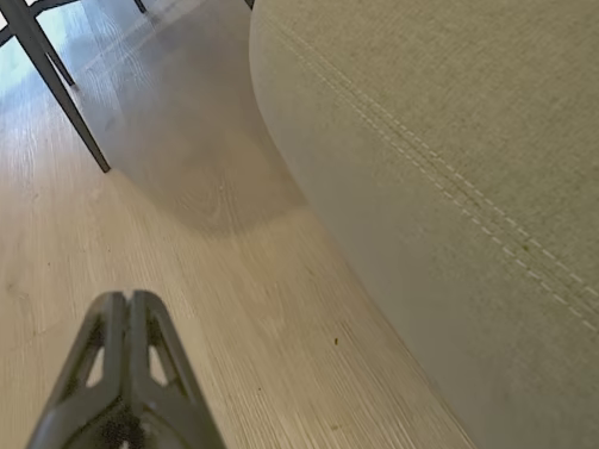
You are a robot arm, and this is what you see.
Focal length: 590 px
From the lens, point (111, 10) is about one hundred fifty-four centimetres away.
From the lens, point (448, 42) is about thirty-two centimetres away.
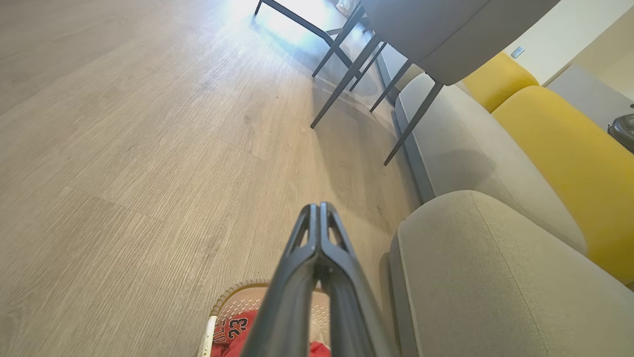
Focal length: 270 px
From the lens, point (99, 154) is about fifty-six centimetres away.
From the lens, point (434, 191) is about one hundred four centimetres away.
